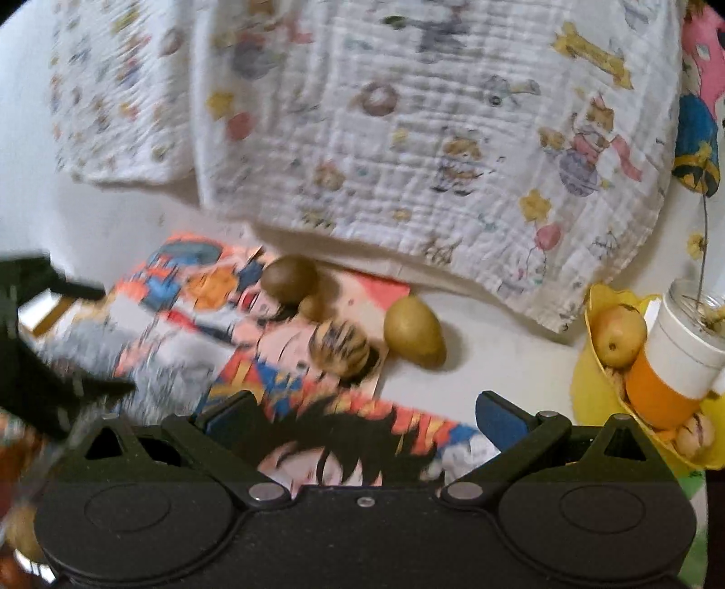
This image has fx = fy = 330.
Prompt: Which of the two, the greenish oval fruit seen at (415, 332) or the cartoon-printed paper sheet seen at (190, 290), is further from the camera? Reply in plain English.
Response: The farther one is the cartoon-printed paper sheet.

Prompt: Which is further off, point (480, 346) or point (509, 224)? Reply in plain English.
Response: Point (480, 346) sits farther back.

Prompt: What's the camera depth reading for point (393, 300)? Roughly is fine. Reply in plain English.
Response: 15 inches from the camera.

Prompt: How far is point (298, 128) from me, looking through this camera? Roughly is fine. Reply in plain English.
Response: Close to 11 inches.

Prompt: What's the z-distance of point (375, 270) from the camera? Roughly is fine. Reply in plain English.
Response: About 15 inches.

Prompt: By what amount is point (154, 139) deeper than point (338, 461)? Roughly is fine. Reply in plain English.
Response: I'd say 4 inches.

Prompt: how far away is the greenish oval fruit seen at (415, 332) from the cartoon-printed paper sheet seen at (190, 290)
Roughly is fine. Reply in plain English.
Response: Looks like 11 inches.

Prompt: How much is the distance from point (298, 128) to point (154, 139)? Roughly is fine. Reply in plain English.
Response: 9 inches or so.

